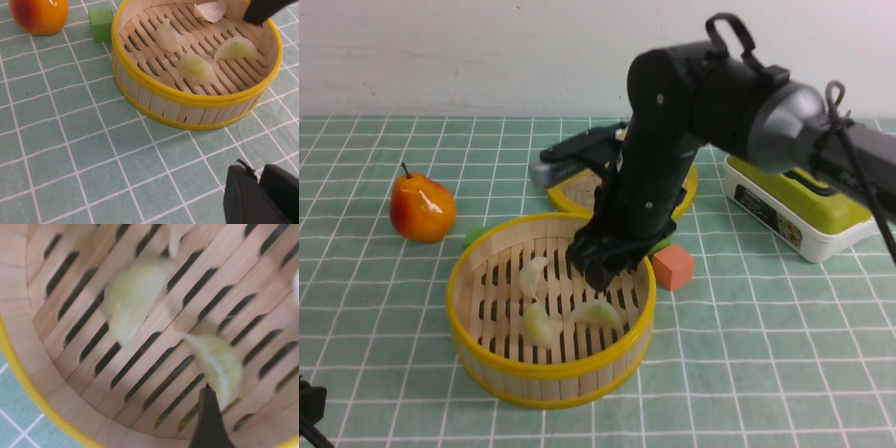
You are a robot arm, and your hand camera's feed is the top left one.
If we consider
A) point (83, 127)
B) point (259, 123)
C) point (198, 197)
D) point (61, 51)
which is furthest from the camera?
point (61, 51)

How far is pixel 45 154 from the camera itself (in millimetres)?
323

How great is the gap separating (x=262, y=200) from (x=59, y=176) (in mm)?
267

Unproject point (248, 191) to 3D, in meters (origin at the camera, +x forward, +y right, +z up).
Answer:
(0.090, 0.031, -0.025)

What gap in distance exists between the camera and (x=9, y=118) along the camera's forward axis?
13.60 inches

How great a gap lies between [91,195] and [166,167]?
0.296 ft

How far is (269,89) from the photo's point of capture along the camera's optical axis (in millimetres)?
416

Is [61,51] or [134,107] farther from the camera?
[61,51]

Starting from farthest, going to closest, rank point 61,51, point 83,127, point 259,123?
point 61,51
point 259,123
point 83,127

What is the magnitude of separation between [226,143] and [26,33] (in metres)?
0.33

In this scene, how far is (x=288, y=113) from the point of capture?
392 mm

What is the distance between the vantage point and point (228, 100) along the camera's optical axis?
0.31 metres

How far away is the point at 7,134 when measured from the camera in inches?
13.11

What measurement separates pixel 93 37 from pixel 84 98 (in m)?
0.11

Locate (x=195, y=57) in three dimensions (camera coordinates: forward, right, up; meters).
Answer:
(0.359, 0.059, 0.069)

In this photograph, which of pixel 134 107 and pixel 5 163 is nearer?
pixel 5 163

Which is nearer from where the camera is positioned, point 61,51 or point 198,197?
point 198,197

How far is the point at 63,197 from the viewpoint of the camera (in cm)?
29.8

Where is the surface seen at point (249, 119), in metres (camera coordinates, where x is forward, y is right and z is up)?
(0.379, 0.133, -0.010)

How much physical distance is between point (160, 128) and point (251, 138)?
0.381ft

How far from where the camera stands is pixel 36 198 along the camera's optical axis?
0.969 ft

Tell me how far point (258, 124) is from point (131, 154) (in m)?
0.17

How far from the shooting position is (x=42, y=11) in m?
0.38
